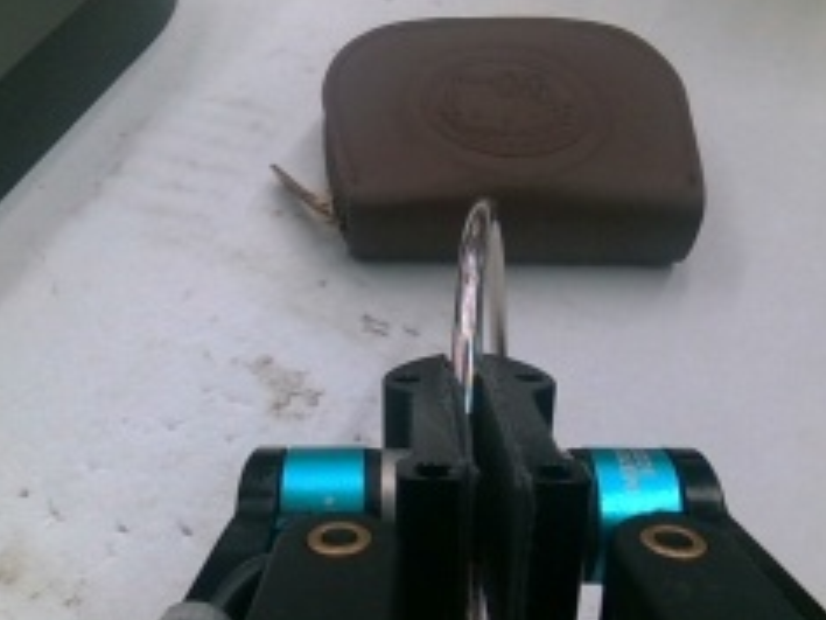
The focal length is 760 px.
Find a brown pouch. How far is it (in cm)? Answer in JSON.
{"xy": [516, 110], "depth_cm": 21.4}
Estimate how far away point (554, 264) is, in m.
0.221
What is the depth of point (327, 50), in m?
0.275
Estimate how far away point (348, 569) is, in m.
0.070
